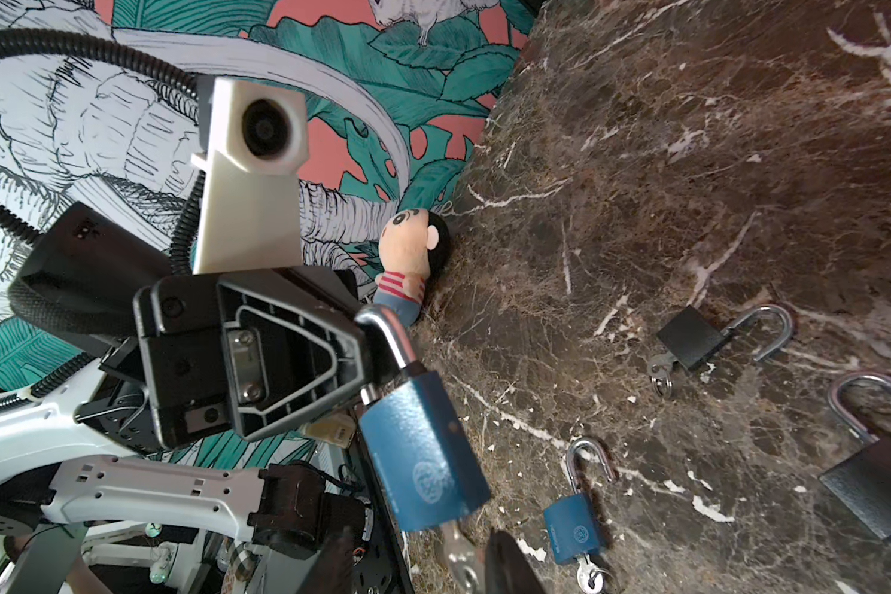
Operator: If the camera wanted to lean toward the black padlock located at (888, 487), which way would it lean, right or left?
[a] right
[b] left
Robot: a
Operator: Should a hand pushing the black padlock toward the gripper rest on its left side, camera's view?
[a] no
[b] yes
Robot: a
